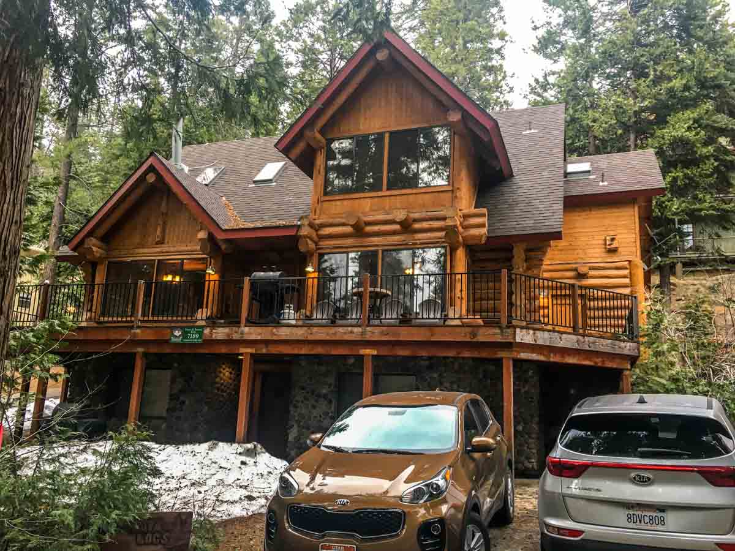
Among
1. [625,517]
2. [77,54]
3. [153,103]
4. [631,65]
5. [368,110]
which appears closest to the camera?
[625,517]

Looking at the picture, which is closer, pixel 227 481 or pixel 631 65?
pixel 227 481

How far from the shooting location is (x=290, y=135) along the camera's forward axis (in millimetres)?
14492

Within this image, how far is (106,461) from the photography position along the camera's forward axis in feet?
17.2

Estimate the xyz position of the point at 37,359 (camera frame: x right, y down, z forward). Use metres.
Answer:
(-4.60, 1.17, 8.04)

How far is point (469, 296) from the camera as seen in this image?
14.4 meters

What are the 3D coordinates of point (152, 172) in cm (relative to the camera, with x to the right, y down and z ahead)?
(-596, -285, 1599)

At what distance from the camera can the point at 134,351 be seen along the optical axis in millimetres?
13781

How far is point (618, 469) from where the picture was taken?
456cm

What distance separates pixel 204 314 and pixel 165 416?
304 centimetres

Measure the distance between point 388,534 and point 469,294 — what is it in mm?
10281

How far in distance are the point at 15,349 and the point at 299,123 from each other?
807 centimetres

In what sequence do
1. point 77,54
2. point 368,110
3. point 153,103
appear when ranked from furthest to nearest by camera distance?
1. point 368,110
2. point 153,103
3. point 77,54

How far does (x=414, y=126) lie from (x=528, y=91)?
63.0ft

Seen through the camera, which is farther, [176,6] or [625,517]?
[176,6]

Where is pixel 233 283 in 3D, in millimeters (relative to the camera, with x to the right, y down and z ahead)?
(-3802, 235, 16375)

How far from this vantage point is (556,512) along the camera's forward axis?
4.77 meters

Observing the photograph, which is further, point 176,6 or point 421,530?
point 176,6

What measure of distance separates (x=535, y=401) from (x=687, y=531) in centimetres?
807

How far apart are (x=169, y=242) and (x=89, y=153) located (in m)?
13.2

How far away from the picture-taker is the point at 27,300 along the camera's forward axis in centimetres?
1487

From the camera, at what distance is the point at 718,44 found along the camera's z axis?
80.0 ft

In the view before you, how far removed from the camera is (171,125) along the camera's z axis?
27.4 ft
